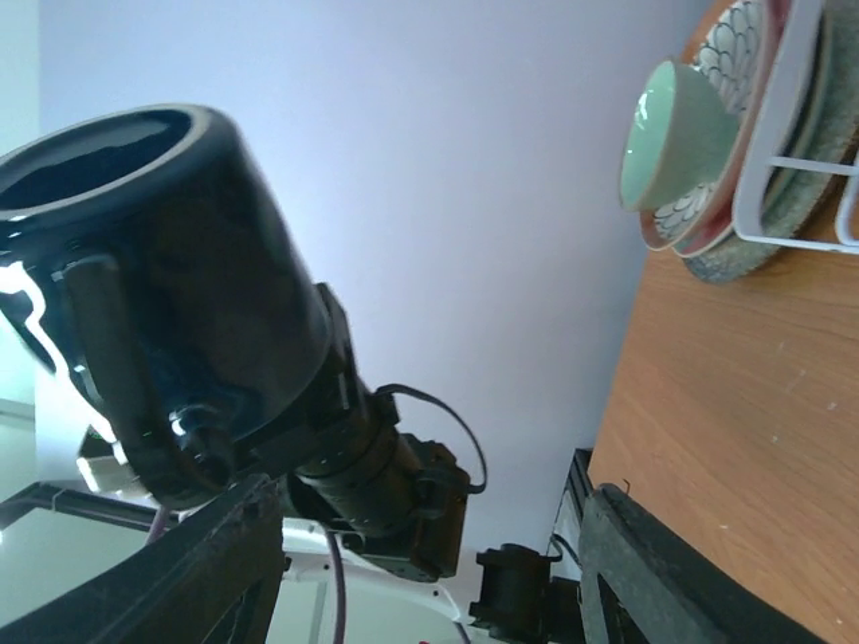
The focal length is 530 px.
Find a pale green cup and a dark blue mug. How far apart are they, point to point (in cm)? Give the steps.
Pale green cup: at (681, 137), depth ≈ 37.2 cm
Dark blue mug: at (156, 285), depth ≈ 13.2 cm
Difference across the image ≈ 27.7 cm
Depth difference = 37.2 − 13.2 = 24.0 cm
Total distance = √(difference across the image² + depth difference²) = √(27.7² + 24.0²) = 36.7 cm
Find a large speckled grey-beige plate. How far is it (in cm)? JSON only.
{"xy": [734, 258], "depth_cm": 39.0}
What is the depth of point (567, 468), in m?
0.84
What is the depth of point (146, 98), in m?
0.78
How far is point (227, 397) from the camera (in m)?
0.16
